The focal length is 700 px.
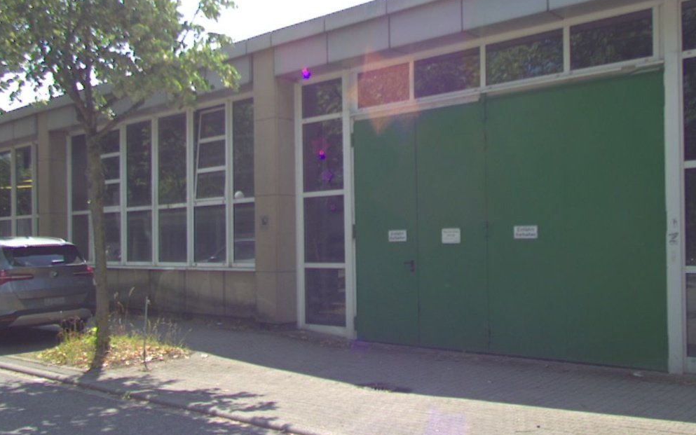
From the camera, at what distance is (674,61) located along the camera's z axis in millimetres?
7965

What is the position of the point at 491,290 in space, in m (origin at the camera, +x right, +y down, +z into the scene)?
(1.93, 0.95, 9.42)

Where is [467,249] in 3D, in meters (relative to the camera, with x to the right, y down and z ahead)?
(1.64, 0.43, 9.68)

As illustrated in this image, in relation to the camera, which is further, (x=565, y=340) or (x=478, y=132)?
(x=478, y=132)

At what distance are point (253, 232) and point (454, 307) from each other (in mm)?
4318

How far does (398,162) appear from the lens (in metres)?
10.4

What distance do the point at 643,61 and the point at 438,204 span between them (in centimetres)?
320

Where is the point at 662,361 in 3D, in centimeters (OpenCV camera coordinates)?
(358, 160, 803)

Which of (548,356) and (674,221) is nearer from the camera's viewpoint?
(674,221)

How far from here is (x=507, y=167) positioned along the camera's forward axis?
366 inches

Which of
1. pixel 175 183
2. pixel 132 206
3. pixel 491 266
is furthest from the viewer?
pixel 132 206

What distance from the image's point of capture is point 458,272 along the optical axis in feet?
32.0

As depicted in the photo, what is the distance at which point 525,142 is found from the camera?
912cm

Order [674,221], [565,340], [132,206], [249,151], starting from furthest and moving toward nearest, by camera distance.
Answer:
1. [132,206]
2. [249,151]
3. [565,340]
4. [674,221]

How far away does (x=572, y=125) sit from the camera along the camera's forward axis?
8.75 m

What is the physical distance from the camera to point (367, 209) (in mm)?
10790

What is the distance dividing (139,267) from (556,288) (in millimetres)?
9146

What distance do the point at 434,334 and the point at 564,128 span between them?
10.7 feet

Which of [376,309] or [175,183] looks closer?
[376,309]

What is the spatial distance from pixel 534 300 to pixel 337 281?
3987 millimetres

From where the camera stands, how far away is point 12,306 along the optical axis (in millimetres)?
10282

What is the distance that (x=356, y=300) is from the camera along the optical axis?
10.9 m

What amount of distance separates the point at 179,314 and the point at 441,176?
6.33m
